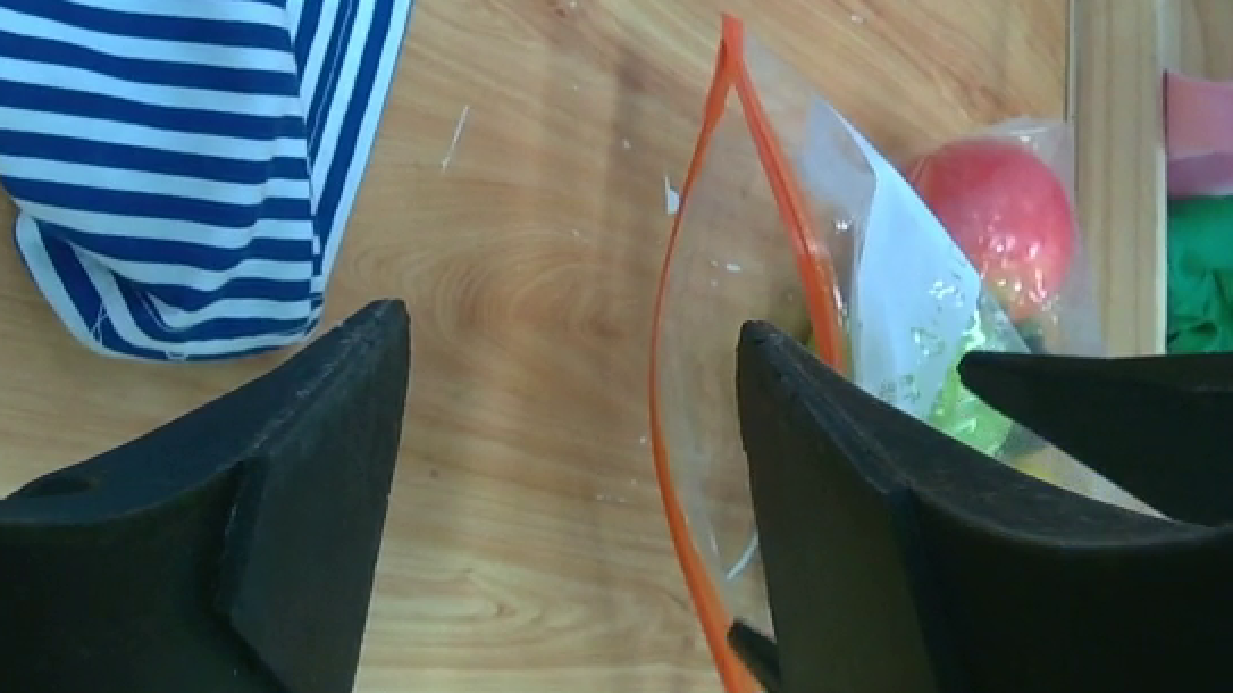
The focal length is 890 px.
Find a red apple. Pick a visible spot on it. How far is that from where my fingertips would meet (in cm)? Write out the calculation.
Where the fingertips would meet: at (570, 337), depth: about 14.9 cm
Red apple: at (993, 194), depth: about 36.0 cm
Forward = object depth - fingertip depth = 36.0 - 14.9 = 21.1 cm
Right of the fingertips: about 17.1 cm
Down from the fingertips: about -3.2 cm
Straight-line distance = sqrt(forward^2 + right^2 + down^2) = sqrt(21.1^2 + 17.1^2 + (-3.2)^2) = 27.3 cm
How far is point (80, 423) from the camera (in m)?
0.194
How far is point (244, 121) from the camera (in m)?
0.195
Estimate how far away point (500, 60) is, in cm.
27.9
